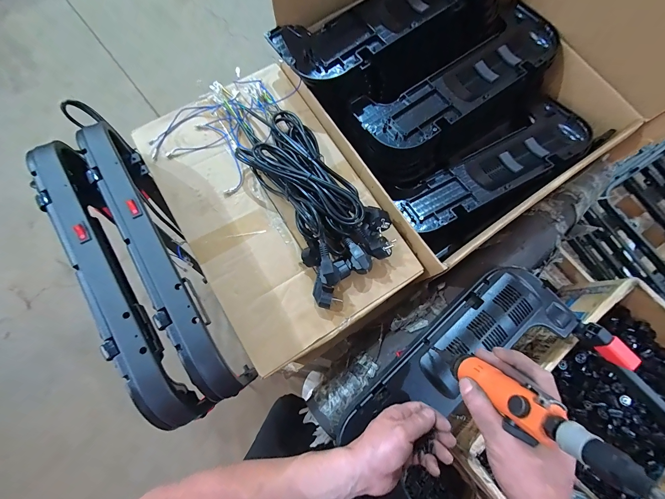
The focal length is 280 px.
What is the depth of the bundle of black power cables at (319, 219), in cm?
51.0
